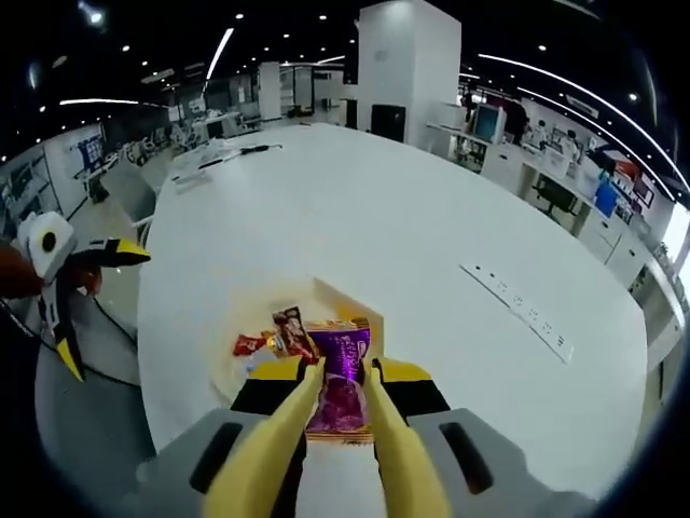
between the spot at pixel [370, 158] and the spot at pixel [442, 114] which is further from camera the spot at pixel [442, 114]
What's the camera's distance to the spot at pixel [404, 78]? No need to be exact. 201 cm
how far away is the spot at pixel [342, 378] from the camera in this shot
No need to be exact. 11 cm
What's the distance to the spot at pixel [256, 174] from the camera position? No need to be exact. 73 cm
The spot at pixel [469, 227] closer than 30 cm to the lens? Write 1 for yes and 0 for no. 0
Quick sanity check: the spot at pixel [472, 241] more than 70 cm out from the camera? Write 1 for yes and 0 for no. 0
